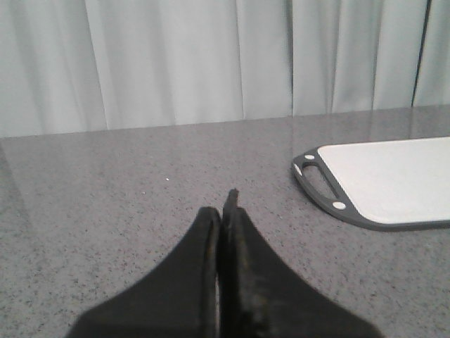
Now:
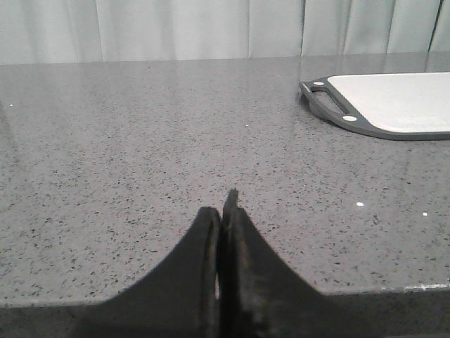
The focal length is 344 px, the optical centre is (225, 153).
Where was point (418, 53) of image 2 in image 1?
[403, 110]
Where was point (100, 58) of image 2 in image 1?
[104, 124]
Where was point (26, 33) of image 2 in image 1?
[33, 105]
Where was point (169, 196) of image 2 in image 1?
hidden
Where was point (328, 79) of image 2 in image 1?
[318, 151]
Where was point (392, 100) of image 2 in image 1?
[378, 179]
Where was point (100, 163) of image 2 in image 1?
[114, 268]
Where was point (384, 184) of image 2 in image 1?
[372, 289]
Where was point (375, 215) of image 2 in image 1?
hidden
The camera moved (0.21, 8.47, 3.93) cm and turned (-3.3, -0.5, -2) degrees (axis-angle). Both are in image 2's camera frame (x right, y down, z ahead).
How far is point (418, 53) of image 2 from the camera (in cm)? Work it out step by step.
In image 1: (403, 110)
Lens distortion: small
Corrected for the turn = (403, 110) rotated by (3.3, 0.5, 2) degrees = (410, 96)
Disparity in y = 96 - 53 = 43 px
Pixels from centre = 96 - 153 = -57 px
Depth = (focal length · move down - pixels from centre · move ahead) / disparity = (344 · 8.47 - (-57) · 3.93) / 43 = (2913.68 - (-224.01)) / 43 = 3137.69 / 43 = 73.0 cm
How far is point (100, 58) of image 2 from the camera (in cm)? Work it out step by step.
In image 1: (104, 124)
Lens distortion: small
Corrected for the turn = (104, 124) rotated by (3.3, 0.5, 2) degrees = (108, 100)
Disparity in y = 100 - 58 = 42 px
Pixels from centre = 100 - 153 = -53 px
Depth = (focal length · move down - pixels from centre · move ahead) / disparity = (344 · 8.47 - (-53) · 3.93) / 42 = (2913.68 - (-208.29)) / 42 = 3121.97 / 42 = 74.3 cm
